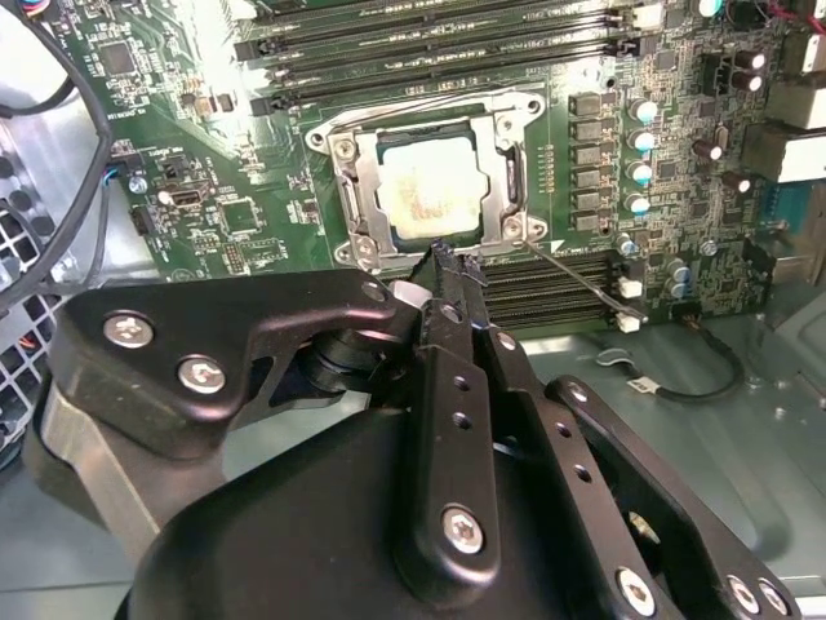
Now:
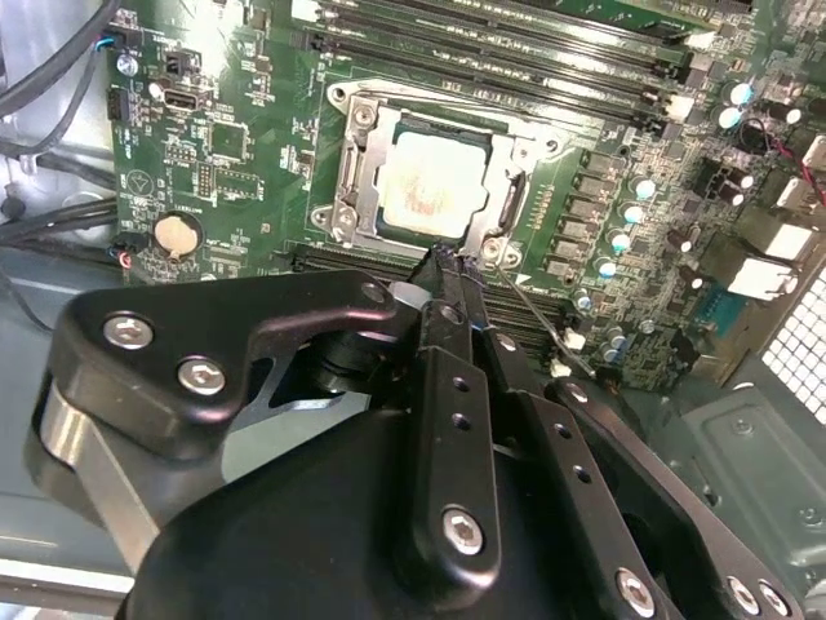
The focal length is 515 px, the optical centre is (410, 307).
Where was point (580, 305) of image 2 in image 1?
[625, 251]
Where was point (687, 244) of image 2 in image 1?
[716, 150]
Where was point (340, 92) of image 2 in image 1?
[317, 136]
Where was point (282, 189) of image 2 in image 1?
[300, 241]
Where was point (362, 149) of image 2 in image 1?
[355, 180]
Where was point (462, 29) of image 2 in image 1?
[404, 34]
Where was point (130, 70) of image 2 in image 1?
[141, 188]
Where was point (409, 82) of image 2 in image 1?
[374, 102]
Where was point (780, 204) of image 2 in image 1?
[807, 70]
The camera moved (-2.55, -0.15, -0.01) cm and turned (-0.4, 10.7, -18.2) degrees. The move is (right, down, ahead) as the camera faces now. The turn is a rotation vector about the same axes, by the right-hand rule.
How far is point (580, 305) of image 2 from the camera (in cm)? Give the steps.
Same point in image 1: (625, 251)
Lens distortion: small
Without the rotation = (625, 251) rotated by (0.4, -10.7, 18.2) degrees = (527, 302)
Disparity in x = 527 − 580 = -53 px
Pixels from centre = 527 − 410 = 117 px
Depth = (focal length × move right − pixels from centre × move ahead) / disparity = (515 × (-2.55) − 117 × (-0.01)) / (-53) = (-1313.25 − (-1.17)) / (-53) = -1312.08 / (-53) = 24.8 cm
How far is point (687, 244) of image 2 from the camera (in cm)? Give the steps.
Same point in image 1: (716, 150)
Lens distortion: small
Without the rotation = (716, 150) rotated by (0.4, -10.7, 18.2) degrees = (629, 241)
Disparity in x = 629 − 687 = -58 px
Pixels from centre = 629 − 410 = 219 px
Depth = (focal length × move right − pixels from centre × move ahead) / disparity = (515 × (-2.55) − 219 × (-0.01)) / (-58) = (-1313.25 − (-2.19)) / (-58) = -1311.06 / (-58) = 22.6 cm
